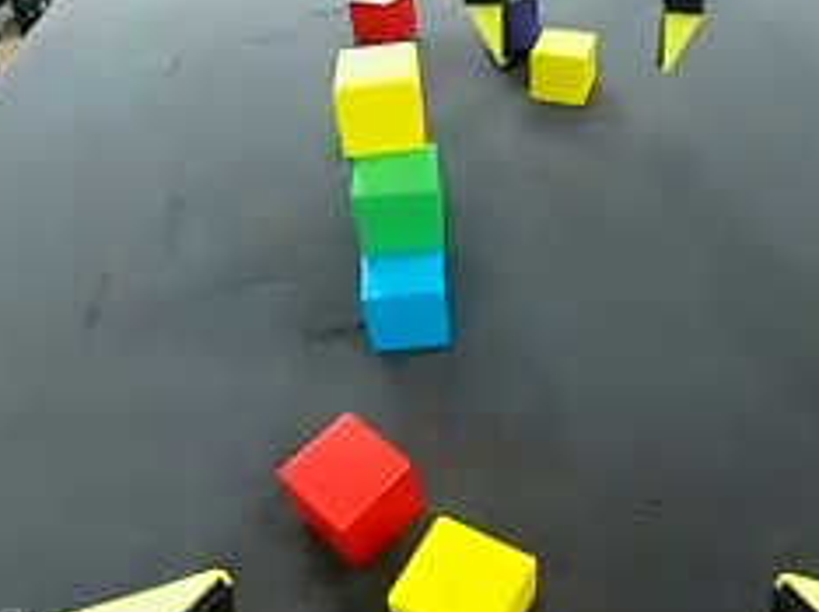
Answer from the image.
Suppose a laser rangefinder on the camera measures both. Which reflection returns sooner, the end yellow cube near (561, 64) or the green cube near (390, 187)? the green cube
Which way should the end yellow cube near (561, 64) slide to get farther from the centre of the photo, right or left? right
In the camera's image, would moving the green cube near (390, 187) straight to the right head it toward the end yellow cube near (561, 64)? yes
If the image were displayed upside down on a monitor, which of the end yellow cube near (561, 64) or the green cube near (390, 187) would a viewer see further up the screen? the green cube
